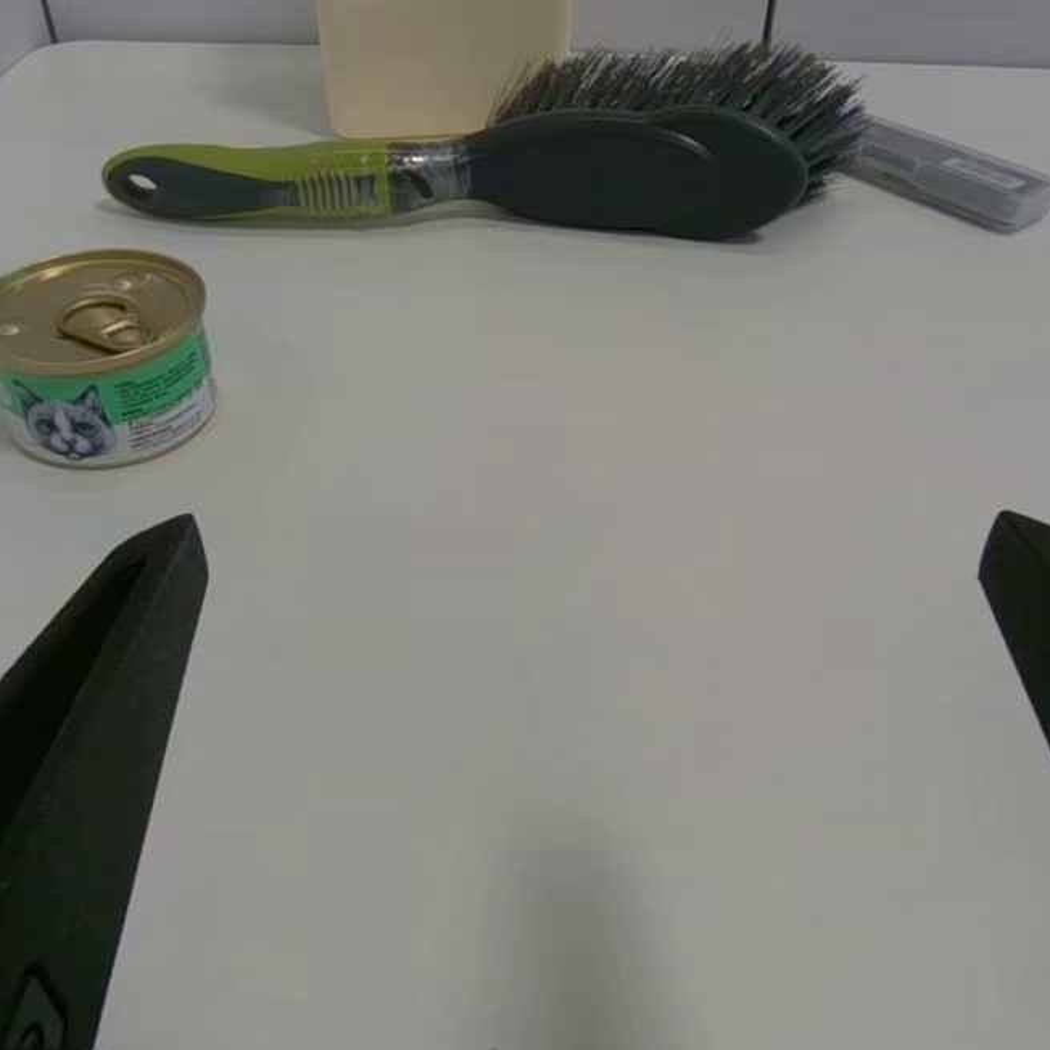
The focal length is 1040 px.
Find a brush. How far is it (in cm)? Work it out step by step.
Location: (675, 142)
Edges: (102, 174), (861, 134)
Size in the image = √((861 - 102)² + (174 - 134)²) = 760 px
Real size ≈ 30.3 cm
Depth = focal length · real size / size in the image = 1040 · 30.3 / 760 = 41.5 cm
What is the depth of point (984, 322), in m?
0.38
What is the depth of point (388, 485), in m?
0.30
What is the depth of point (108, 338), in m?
0.30
